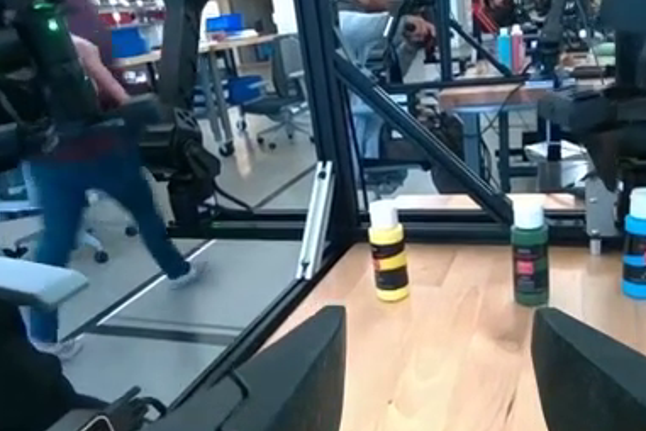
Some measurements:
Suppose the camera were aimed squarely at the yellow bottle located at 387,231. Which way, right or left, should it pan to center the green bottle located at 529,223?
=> right
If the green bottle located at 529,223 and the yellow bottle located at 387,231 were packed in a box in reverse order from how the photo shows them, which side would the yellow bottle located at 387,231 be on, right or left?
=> right
